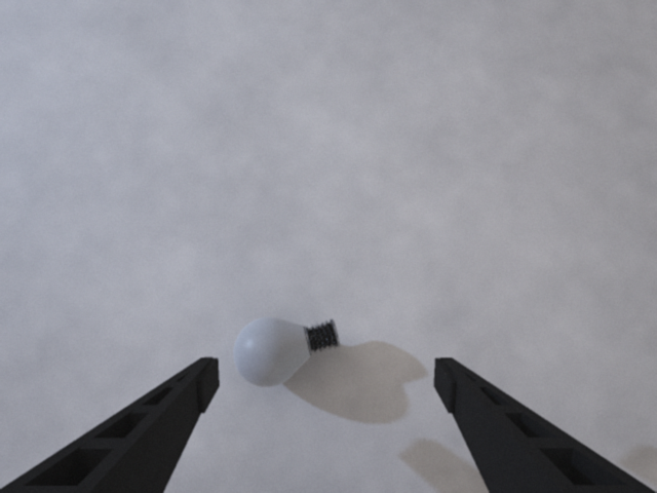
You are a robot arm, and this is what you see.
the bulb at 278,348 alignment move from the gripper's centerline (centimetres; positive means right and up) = (-2, 0)
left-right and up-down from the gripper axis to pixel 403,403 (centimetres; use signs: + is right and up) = (4, -4)
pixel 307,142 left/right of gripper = left
